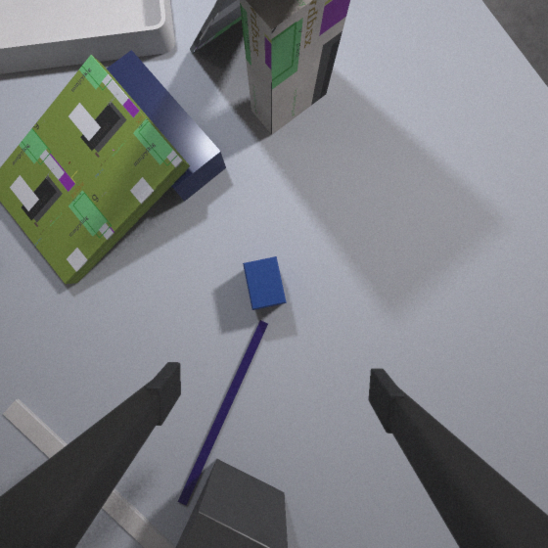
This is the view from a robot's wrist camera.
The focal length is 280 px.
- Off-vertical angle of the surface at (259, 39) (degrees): 0°
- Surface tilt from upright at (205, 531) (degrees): 90°
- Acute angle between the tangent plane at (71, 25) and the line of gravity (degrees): 90°
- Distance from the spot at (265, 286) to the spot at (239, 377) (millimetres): 98 mm
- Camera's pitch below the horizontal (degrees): 84°
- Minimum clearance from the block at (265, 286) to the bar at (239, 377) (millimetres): 11 mm
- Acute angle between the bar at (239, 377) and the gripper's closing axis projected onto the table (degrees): 67°
